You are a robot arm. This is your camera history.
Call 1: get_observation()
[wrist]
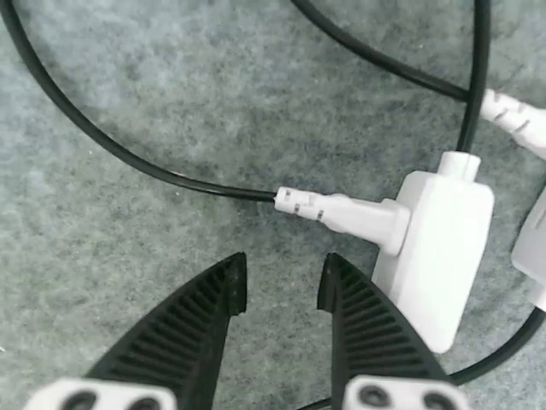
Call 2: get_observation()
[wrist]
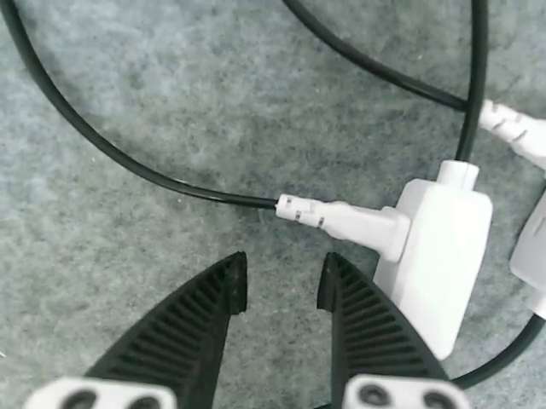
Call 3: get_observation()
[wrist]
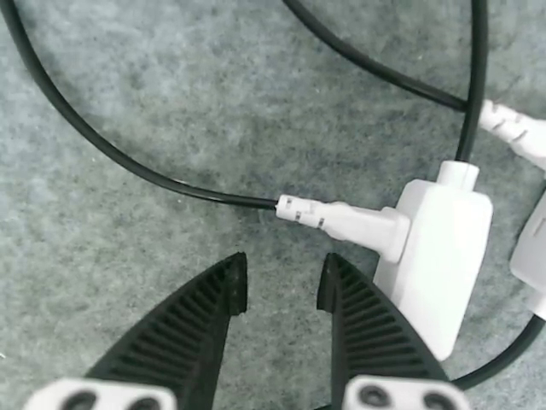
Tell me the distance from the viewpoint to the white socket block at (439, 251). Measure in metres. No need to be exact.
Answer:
0.11
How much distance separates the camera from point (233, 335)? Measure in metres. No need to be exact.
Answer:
0.14
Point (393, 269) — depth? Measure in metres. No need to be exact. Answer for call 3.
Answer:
0.12
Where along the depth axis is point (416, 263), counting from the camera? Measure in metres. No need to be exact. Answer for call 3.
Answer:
0.11
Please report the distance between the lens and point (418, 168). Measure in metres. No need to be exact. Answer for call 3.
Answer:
0.13
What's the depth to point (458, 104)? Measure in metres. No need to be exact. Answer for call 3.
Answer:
0.12
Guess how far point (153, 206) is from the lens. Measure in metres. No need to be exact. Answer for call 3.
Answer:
0.13
